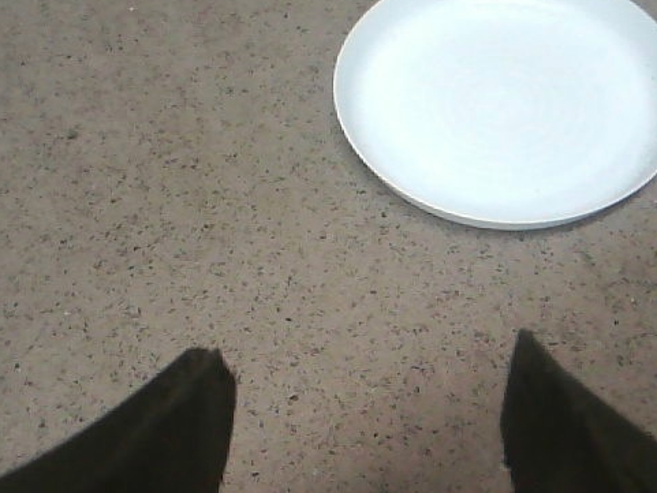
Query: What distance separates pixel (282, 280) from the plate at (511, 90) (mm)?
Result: 166 millimetres.
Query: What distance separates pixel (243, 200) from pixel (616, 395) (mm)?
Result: 200 millimetres.
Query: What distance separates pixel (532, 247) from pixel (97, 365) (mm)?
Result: 209 millimetres.
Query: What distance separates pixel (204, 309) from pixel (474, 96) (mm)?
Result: 185 millimetres.
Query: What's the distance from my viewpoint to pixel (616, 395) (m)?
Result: 0.278 metres.
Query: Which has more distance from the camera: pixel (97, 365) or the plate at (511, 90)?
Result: The plate at (511, 90).
